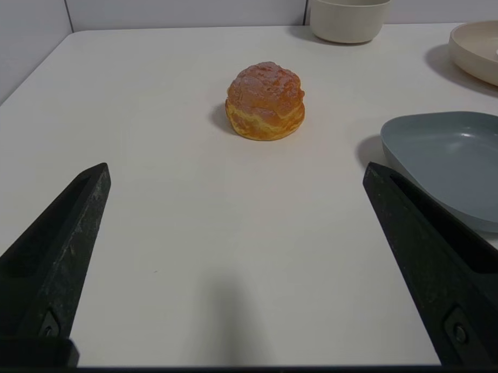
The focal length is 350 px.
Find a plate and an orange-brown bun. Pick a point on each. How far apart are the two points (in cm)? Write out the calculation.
Plate: pixel (473, 156), depth ≈ 29.4 cm
Orange-brown bun: pixel (264, 105), depth ≈ 30.6 cm
Difference across the image ≈ 18.3 cm
Depth difference = 30.6 - 29.4 = 1.2 cm
Total distance = sqrt(difference across the image^2 + depth difference^2) = sqrt(18.3^2 + 1.2^2) = 18.3 cm
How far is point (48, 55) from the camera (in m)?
0.508
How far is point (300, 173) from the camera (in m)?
0.296
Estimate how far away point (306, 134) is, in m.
0.337
